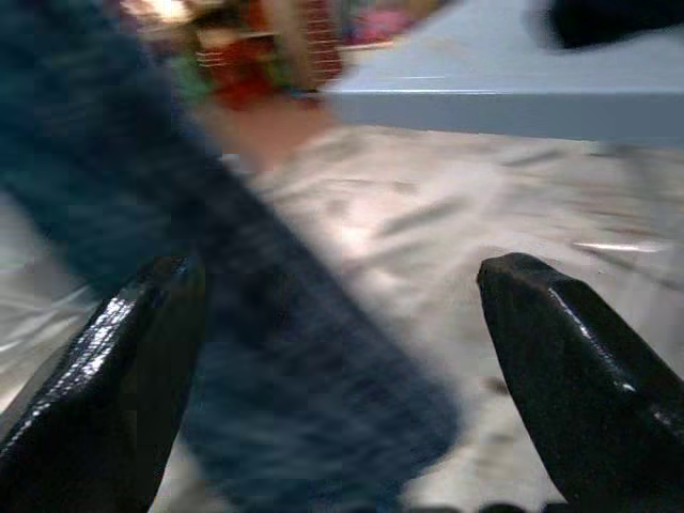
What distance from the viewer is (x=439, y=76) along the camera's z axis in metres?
0.472

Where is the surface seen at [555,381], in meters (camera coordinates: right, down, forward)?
(0.035, 0.021, 0.071)

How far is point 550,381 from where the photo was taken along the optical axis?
7.3cm

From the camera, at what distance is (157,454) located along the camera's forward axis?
6.9 cm

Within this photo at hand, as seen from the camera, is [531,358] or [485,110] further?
[485,110]

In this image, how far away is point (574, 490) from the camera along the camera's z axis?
0.224 ft

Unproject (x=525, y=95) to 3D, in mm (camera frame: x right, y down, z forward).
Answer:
(156, -134, 368)

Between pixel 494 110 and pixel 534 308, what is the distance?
1.199ft

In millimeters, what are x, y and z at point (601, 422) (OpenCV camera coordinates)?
(37, 25, 62)

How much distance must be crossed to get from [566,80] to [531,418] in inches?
14.31

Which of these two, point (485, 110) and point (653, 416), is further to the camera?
point (485, 110)

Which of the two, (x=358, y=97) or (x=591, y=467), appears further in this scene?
(x=358, y=97)

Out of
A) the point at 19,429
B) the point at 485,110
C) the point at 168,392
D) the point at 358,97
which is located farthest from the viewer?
the point at 358,97

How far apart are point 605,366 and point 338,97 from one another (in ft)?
1.771

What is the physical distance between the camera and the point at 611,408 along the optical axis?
6.0 cm

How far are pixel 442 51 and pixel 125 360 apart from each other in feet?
1.865

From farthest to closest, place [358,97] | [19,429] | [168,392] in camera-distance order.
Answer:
[358,97] → [168,392] → [19,429]

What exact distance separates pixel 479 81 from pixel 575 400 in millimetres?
412

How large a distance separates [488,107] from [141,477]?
411 millimetres

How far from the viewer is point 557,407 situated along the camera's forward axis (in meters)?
0.072

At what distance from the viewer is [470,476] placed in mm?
795

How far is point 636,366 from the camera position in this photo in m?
0.060

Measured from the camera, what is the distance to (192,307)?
0.088 meters
